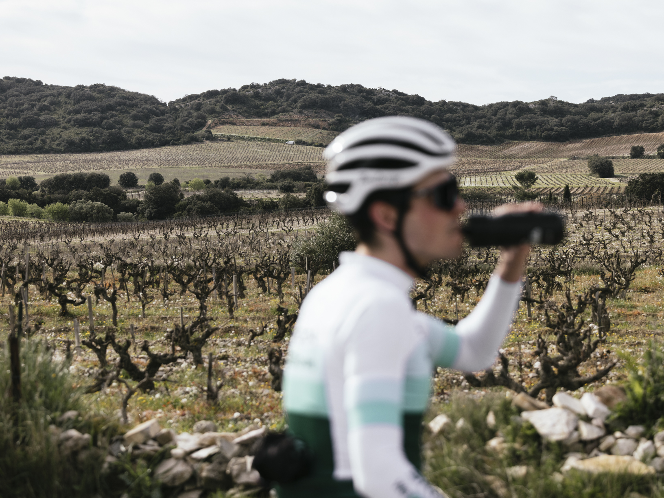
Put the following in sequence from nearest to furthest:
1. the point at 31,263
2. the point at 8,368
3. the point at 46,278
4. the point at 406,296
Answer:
the point at 406,296 < the point at 8,368 < the point at 46,278 < the point at 31,263

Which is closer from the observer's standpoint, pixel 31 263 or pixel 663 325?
pixel 663 325

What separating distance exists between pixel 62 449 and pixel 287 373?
12.2ft

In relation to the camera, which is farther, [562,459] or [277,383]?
[277,383]

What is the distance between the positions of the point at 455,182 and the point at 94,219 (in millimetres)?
80594

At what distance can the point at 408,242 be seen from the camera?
6.29 ft

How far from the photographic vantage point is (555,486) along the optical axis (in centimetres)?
435

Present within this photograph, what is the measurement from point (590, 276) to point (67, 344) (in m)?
21.4

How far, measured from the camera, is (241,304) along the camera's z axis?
76.5ft

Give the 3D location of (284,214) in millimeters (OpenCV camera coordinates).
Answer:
(-5802, -4228, 73534)

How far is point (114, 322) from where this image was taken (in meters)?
19.2

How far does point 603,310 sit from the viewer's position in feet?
50.4

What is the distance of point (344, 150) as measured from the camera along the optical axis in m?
1.96

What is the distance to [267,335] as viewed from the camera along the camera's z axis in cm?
1694

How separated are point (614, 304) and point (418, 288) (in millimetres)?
7876

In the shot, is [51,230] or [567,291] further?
[51,230]

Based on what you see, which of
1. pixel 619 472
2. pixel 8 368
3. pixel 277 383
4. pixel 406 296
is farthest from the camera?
pixel 277 383

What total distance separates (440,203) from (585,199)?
8211cm

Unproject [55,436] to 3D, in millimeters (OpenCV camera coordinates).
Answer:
(-2211, 1499, 4852)

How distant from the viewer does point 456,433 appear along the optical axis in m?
5.11

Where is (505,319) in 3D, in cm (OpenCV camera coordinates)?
(68, 28, 240)

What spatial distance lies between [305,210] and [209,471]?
70674mm

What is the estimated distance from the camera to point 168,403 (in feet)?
34.2
